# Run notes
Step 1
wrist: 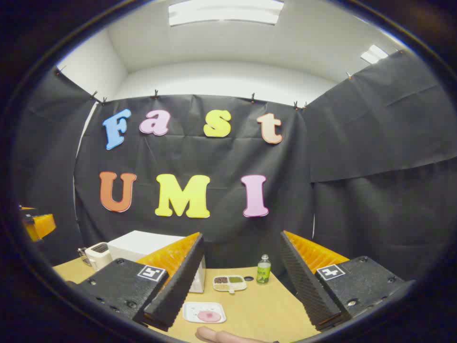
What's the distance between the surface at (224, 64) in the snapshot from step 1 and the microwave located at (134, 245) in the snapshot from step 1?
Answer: approx. 214.8 cm
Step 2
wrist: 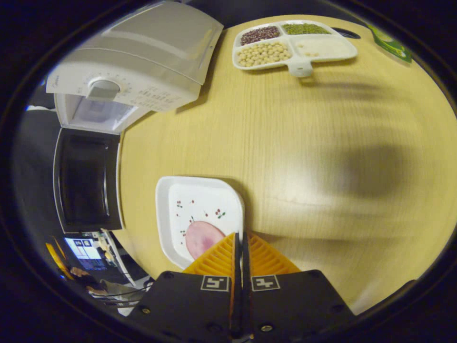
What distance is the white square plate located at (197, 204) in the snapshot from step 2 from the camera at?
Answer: approx. 15.8 cm
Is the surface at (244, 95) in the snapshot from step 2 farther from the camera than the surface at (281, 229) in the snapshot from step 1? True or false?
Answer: false
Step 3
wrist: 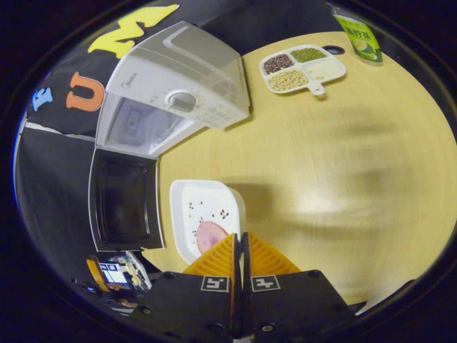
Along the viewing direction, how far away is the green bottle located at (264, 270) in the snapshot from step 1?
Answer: approx. 57.3 cm
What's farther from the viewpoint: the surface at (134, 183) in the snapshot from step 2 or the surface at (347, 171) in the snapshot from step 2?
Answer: the surface at (134, 183) in the snapshot from step 2
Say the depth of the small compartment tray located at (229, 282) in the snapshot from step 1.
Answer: approx. 58.1 cm
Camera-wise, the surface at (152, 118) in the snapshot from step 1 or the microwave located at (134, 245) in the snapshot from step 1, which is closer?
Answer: the microwave located at (134, 245) in the snapshot from step 1
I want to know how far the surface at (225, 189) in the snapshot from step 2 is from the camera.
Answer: approx. 13.6 cm
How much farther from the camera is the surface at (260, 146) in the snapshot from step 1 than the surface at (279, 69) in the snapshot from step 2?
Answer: 92.4 cm
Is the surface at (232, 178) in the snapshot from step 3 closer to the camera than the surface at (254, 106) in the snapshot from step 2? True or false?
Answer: false
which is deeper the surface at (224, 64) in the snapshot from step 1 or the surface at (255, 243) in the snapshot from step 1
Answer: the surface at (224, 64) in the snapshot from step 1
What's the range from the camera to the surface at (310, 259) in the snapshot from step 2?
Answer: approx. 9.2 cm
